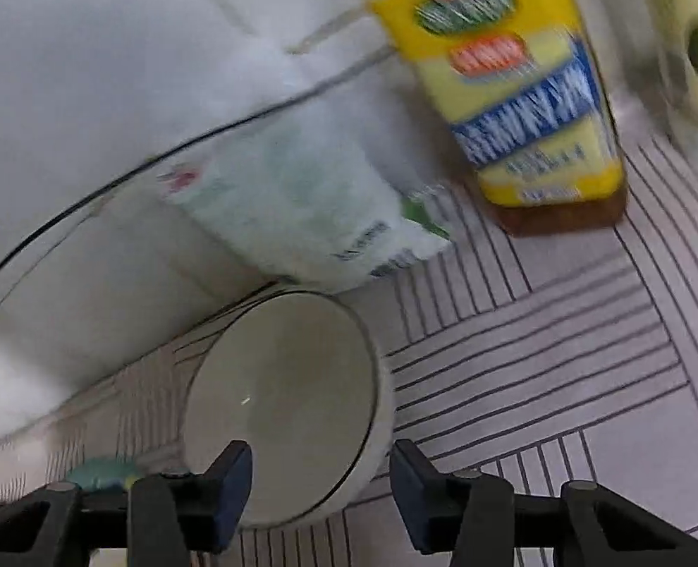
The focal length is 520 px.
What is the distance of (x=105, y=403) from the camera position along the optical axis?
0.403 meters

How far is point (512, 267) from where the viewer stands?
26.5 centimetres

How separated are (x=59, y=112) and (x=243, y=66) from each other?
10.2 cm

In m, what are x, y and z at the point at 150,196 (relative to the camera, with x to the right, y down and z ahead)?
(-0.115, -0.053, 0.290)

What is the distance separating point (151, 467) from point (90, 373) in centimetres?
12.9

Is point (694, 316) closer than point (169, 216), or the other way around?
point (694, 316)

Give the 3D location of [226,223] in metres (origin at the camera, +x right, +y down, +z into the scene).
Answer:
(-0.061, -0.031, 0.258)

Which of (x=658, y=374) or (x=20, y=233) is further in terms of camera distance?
(x=20, y=233)

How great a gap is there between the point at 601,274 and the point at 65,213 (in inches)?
11.70

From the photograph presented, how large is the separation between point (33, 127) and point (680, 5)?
1.025 ft

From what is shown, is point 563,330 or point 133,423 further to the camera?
point 133,423

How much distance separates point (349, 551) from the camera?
0.229m

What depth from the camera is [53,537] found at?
0.207ft

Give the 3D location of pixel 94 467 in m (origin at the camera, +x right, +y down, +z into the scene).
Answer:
(-0.165, 0.117, 0.296)

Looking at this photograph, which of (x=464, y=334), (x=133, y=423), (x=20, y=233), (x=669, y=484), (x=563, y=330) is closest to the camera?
(x=669, y=484)

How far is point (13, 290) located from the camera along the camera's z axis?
0.322 m

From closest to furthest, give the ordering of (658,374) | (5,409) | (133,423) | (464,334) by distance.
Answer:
1. (658,374)
2. (464,334)
3. (133,423)
4. (5,409)

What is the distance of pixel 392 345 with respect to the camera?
0.921 feet

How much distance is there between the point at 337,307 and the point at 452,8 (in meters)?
0.138

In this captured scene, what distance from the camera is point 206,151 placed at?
0.794ft

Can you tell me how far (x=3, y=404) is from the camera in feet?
1.405

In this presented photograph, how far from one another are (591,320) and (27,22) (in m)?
0.301

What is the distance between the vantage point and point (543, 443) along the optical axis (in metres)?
0.210
